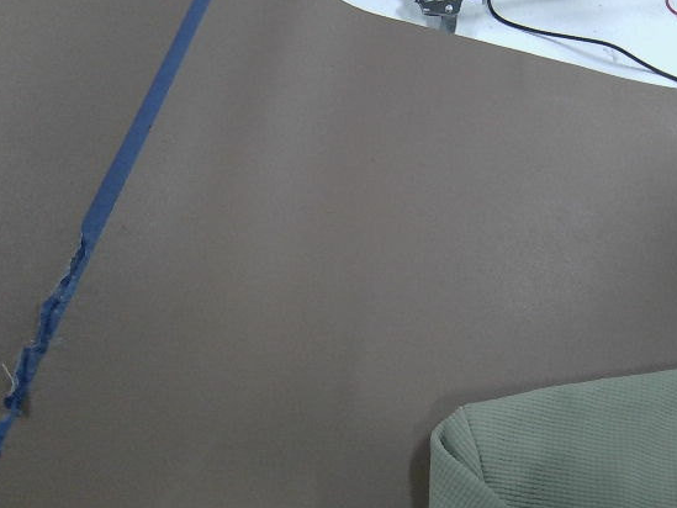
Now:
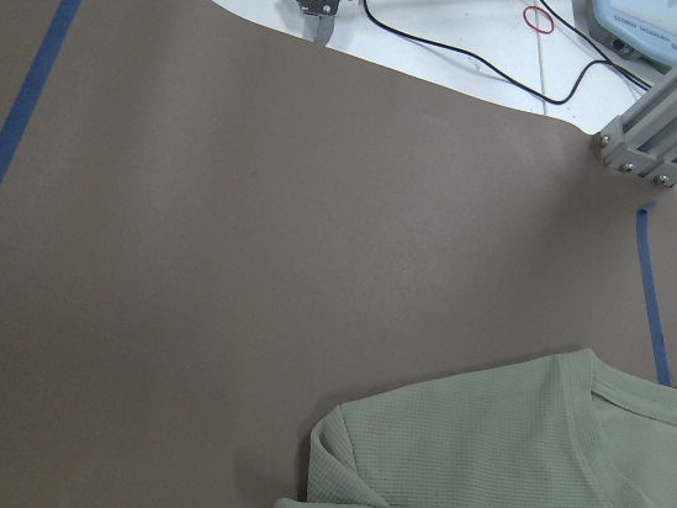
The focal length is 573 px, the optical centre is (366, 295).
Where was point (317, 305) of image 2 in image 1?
[439, 295]
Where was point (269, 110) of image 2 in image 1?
[389, 97]
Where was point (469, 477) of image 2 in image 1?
[620, 499]
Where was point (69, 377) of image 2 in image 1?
[183, 361]
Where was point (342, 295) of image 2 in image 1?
[466, 286]
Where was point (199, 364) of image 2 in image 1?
[312, 353]
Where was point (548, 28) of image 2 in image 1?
out of view
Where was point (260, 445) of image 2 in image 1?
[376, 444]
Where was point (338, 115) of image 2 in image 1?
[462, 99]
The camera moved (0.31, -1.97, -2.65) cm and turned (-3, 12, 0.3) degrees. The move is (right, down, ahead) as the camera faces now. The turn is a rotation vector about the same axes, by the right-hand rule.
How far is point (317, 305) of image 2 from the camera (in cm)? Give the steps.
In image 1: (439, 295)
Lens distortion: small
Without the rotation = (439, 295) rotated by (3, -12, -0.3) degrees = (318, 265)
Disparity in y = 265 - 305 = -40 px
Pixels from centre = 265 - 295 = -30 px
Depth = (focal length · move down - pixels from centre · move ahead) / disparity = (573 · (-1.97) - (-30) · (-2.65)) / (-40) = (-1128.81 - 79.5) / (-40) = -1208.31 / (-40) = 30.2 cm
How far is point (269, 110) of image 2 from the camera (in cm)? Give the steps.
In image 1: (389, 97)
Lens distortion: small
Without the rotation = (389, 97) rotated by (3, -12, -0.3) degrees = (266, 60)
Disparity in y = 60 - 110 = -50 px
Pixels from centre = 60 - 295 = -235 px
Depth = (focal length · move down - pixels from centre · move ahead) / disparity = (573 · (-1.97) - (-235) · (-2.65)) / (-50) = (-1128.81 - 622.75) / (-50) = -1751.56 / (-50) = 35.0 cm
